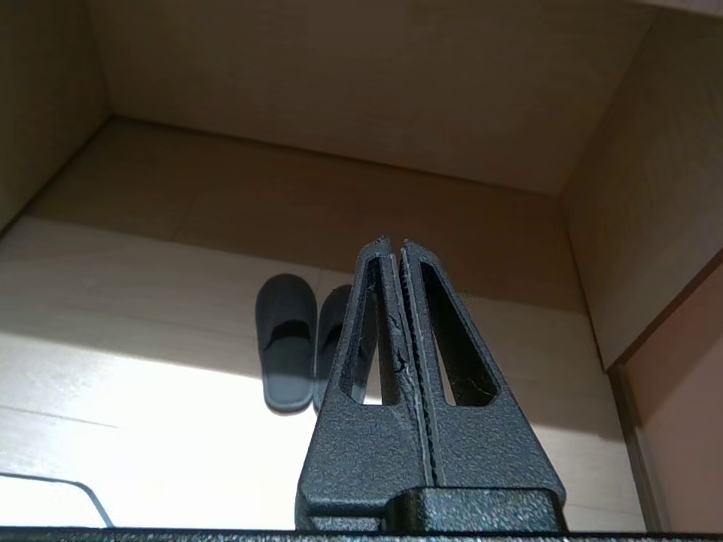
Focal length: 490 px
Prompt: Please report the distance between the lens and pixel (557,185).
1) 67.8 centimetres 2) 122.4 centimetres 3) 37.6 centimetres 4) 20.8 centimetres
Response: 2

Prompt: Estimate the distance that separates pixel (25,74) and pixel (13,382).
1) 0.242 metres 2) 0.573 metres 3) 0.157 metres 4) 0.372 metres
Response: 2

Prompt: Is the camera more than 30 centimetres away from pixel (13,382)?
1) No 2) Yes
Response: 2

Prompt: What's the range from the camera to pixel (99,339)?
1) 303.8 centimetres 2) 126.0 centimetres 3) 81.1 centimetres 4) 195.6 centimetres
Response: 3

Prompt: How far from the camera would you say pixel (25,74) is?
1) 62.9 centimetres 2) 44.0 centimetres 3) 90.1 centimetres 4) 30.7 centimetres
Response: 3

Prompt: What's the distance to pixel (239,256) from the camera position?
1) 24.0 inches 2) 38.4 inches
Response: 2

